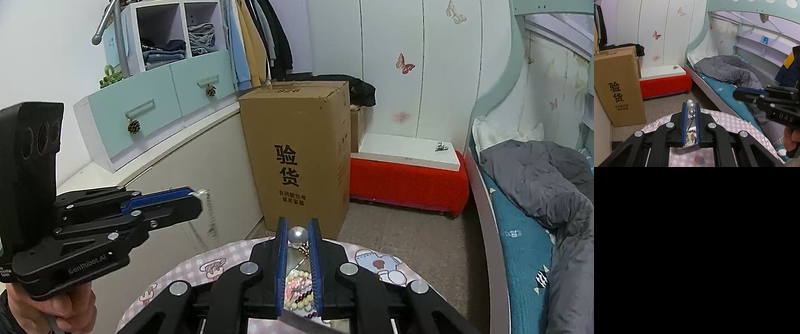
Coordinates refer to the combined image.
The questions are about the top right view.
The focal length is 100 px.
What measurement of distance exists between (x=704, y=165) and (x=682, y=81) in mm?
1288

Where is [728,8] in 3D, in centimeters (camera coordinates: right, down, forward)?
(41.9, -95.6, 101.9)

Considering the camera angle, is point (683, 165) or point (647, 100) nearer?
point (683, 165)

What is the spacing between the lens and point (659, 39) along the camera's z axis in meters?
1.322

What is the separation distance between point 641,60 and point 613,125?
100.8 centimetres

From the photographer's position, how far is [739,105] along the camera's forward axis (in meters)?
0.954

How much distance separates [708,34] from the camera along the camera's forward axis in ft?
5.415

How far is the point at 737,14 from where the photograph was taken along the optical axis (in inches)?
48.22

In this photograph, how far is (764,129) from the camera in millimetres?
638

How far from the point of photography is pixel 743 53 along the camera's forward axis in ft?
6.567

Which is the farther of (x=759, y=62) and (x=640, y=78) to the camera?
(x=759, y=62)

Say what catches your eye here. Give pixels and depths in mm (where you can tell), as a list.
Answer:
- thin dark chain (690, 124)
- pink checked tabletop (690, 163): 239 mm

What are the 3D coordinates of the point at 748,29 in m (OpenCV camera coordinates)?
(1.092, -1.116, 1.713)

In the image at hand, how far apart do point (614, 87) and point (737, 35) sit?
229.8 centimetres

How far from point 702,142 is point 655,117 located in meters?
1.282

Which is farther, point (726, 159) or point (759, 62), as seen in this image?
point (759, 62)

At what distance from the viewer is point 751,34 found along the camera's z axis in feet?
5.480

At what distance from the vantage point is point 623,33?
38.99 inches
